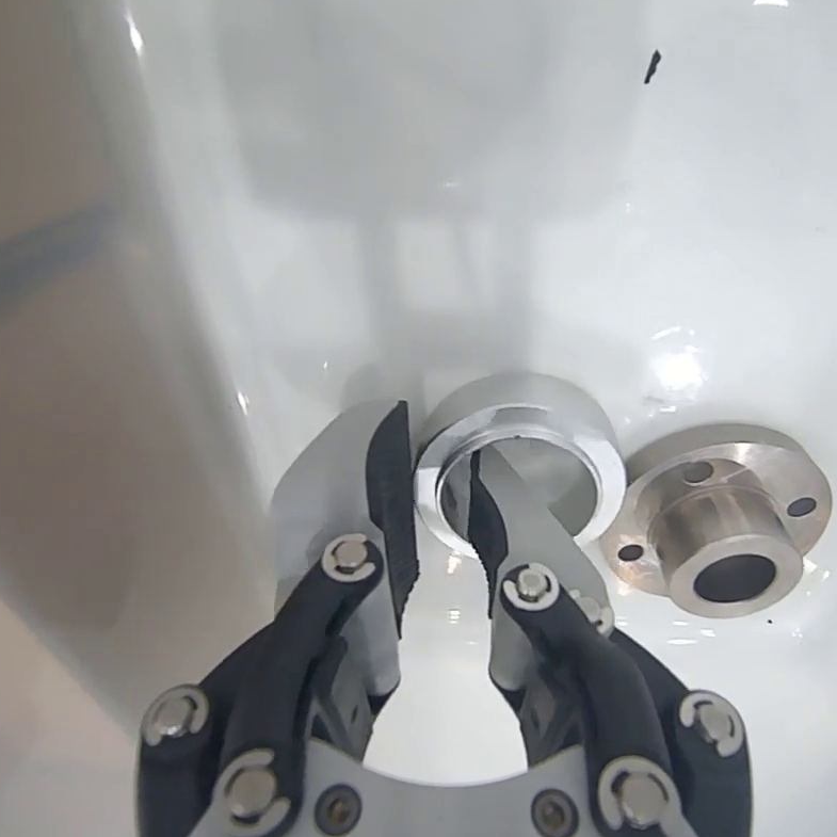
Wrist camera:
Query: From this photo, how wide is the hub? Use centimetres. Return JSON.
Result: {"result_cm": 4.2}
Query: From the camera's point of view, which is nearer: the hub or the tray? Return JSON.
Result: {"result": "tray"}
